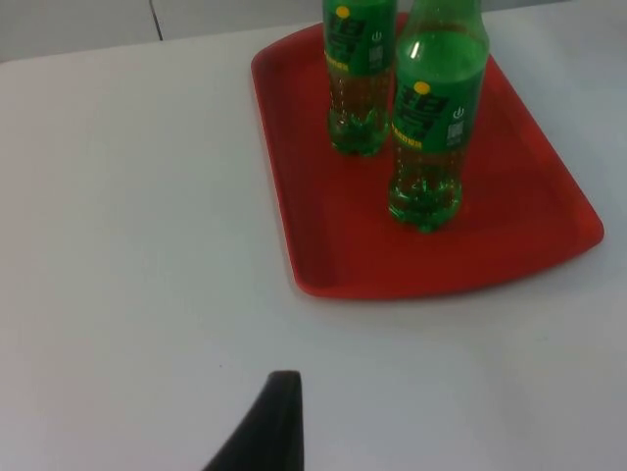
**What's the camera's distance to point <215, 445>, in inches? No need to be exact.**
Looks like 16 in.

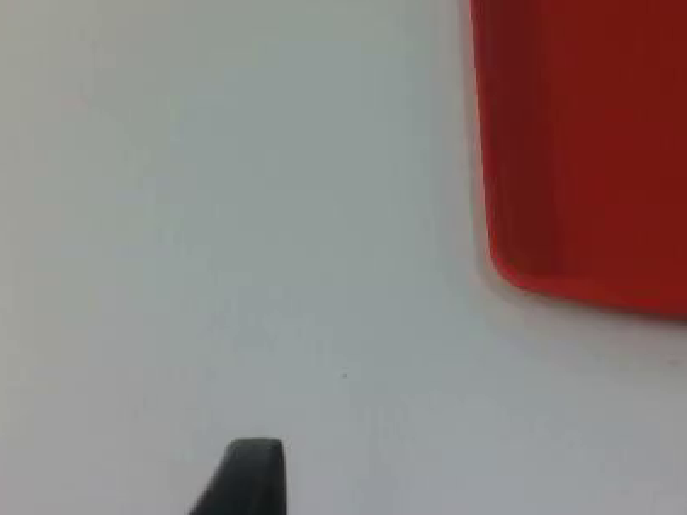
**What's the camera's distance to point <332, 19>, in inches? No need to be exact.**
Looks like 24 in.

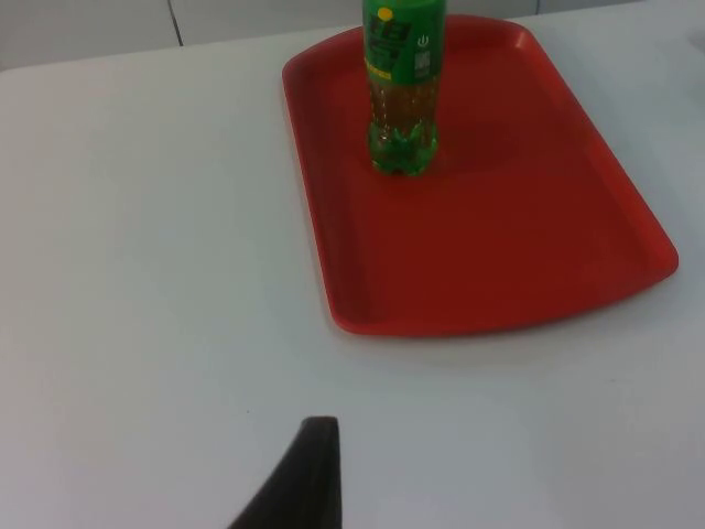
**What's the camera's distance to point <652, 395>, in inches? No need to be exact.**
Looks like 17 in.

